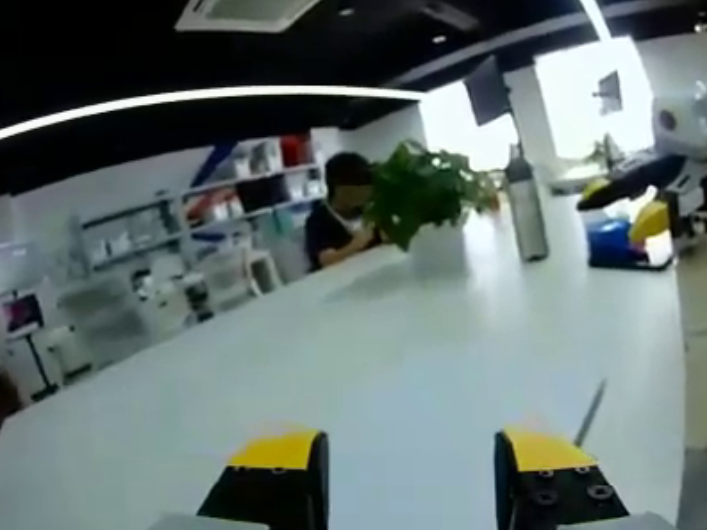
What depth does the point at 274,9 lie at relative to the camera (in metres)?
2.26

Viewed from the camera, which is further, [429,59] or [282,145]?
[282,145]

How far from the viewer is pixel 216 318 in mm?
1166

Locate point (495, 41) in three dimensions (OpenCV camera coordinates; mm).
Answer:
(1919, -3253, 4481)

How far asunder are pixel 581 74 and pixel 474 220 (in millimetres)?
4180

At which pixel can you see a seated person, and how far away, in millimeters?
[349, 209], 1850 millimeters

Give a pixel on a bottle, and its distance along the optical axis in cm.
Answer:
(527, 209), 77.7 cm

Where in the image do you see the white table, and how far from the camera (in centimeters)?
(354,357), 56.3 centimeters

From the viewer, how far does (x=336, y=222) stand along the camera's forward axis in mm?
1867

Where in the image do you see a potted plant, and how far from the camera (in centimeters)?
[425, 195], 84.6 centimeters

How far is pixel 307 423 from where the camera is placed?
0.41 meters

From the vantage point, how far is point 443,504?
0.754ft

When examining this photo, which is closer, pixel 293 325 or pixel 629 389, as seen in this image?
pixel 629 389

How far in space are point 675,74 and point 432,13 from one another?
333.8 cm

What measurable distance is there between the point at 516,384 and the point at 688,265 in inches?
121.76

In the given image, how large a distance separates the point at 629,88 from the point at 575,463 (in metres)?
5.59

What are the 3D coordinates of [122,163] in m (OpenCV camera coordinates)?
(-3.235, -1.395, 4.383)

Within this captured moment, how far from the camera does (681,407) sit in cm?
21.4

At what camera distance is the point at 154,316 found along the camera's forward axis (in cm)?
236.4

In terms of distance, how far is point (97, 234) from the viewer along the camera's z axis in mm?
4067

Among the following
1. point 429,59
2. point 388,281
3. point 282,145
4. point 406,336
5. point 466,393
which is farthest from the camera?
point 282,145
